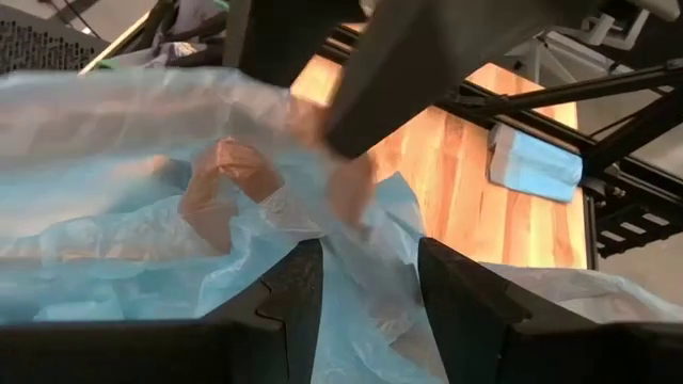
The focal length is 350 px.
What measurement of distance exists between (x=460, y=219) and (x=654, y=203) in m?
0.403

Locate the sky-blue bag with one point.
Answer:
[376, 319]

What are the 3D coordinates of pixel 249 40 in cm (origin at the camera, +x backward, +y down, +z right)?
(-9.4, -4.2, -2.6)

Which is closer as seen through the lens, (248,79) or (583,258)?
(248,79)

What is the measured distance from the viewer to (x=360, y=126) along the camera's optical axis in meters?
0.079

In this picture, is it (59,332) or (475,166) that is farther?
(475,166)

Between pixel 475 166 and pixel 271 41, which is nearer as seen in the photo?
pixel 271 41

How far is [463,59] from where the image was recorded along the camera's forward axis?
0.077m

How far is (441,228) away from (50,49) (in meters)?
0.818

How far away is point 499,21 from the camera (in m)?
0.076

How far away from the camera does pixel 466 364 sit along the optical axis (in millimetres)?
75

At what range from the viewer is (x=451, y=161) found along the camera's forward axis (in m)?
0.548

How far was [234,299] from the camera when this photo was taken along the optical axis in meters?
0.066

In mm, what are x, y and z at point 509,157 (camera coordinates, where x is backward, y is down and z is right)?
(-555, -61, 266)

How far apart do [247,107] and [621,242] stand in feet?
2.831

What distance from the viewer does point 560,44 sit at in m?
1.896

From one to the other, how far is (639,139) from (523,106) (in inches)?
7.09

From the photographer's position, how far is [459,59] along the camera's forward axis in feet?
0.252
